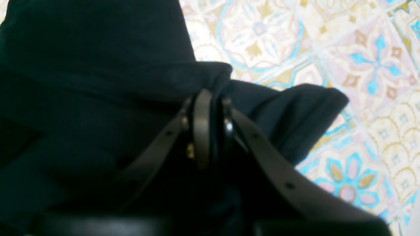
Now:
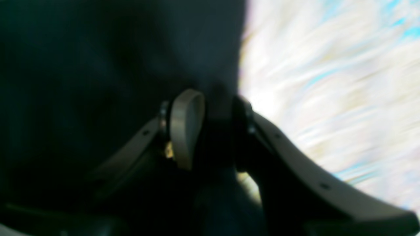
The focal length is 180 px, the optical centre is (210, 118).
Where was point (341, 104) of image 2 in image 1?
[263, 9]
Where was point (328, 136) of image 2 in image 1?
[261, 36]
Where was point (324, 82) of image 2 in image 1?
out of view
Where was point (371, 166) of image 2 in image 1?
[310, 55]
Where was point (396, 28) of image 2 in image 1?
out of view
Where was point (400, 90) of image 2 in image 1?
out of view
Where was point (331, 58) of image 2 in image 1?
out of view
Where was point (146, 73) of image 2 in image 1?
[100, 9]
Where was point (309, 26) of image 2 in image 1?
out of view
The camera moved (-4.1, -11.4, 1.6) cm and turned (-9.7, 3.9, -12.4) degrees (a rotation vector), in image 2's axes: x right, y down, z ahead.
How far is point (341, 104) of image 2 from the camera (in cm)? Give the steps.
Match in image 1: (263, 9)
Lens distortion: small
Without the rotation = (263, 9) rotated by (9.7, -3.9, 12.4) degrees = (283, -19)
Disparity in y = -19 − 104 = -123 px
Pixels from centre = -19 − 118 = -137 px
Depth = (focal length × move down − pixels from centre × move ahead) / disparity = (180 × (-11.4) − (-137) × 1.6) / (-123) = (-2052 − (-219.2)) / (-123) = -1832.8 / (-123) = 14.9 cm
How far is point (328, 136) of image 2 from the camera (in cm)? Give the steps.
Match in image 1: (261, 36)
Lens distortion: small
Without the rotation = (261, 36) rotated by (9.7, -3.9, 12.4) degrees = (273, 11)
Disparity in y = 11 − 136 = -125 px
Pixels from centre = 11 − 118 = -107 px
Depth = (focal length × move down − pixels from centre × move ahead) / disparity = (180 × (-11.4) − (-107) × 1.6) / (-125) = (-2052 − (-171.2)) / (-125) = -1880.8 / (-125) = 15.0 cm
